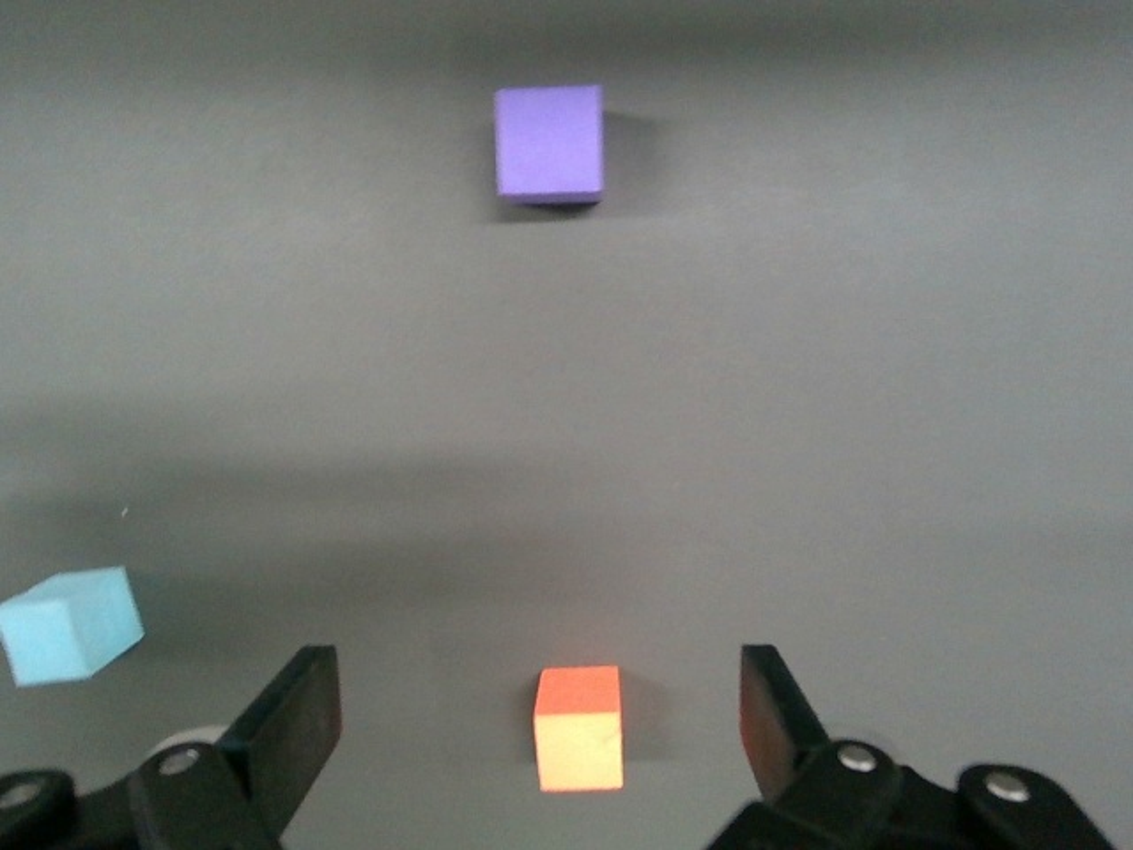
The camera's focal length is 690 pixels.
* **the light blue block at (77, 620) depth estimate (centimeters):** 50.4
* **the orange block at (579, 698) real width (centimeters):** 6.1
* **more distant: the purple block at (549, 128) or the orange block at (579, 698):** orange block
